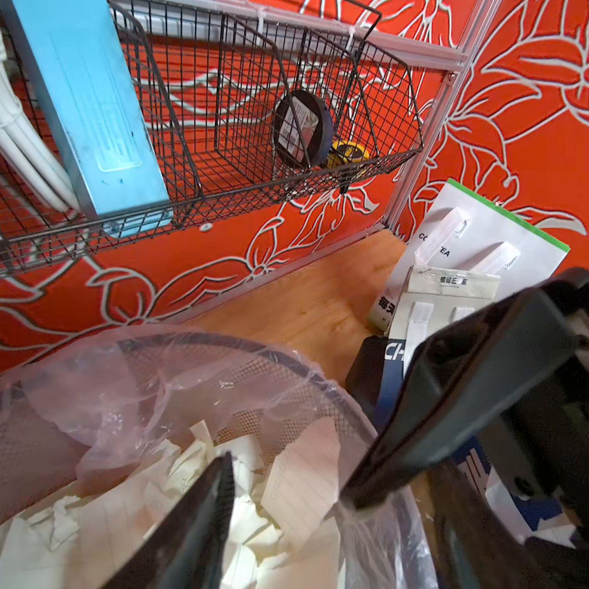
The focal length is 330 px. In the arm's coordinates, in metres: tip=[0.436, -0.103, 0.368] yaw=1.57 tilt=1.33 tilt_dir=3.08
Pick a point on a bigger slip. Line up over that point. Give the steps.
Bigger slip: pixel (302, 485)
Going straight down, the gripper lands at: (267, 577)
Offset right in the picture ~ 0.014 m
Offset up in the picture ~ 0.040 m
Picture right, in the arm's axes = (cos(yaw), sin(yaw)) = (cos(1.57), sin(1.57)) = (0.001, 1.000)
Picture up, in the arm's axes = (-sin(yaw), cos(yaw)) = (-1.000, 0.001)
Move = offset right * picture right + offset up * picture up = 0.014 * (0.001, 1.000) + 0.040 * (-1.000, 0.001) = (-0.040, 0.014) m
Target = tip + move = (0.436, -0.103) + (-0.040, 0.014) = (0.396, -0.089) m
Distance to move = sqrt((-0.040)**2 + 0.014**2) = 0.042 m
Lined up to begin with (within 0.02 m)? 0.042 >= 0.02, so no
